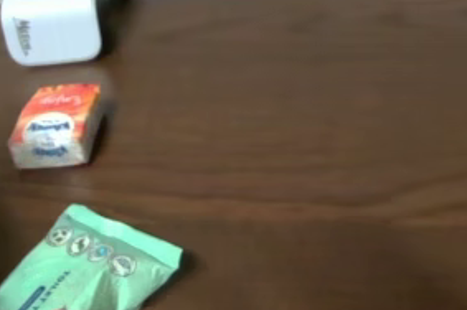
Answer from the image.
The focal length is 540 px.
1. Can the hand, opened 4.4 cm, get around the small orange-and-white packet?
nope
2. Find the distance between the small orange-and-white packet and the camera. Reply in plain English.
The small orange-and-white packet has a depth from the camera of 35.7 cm.
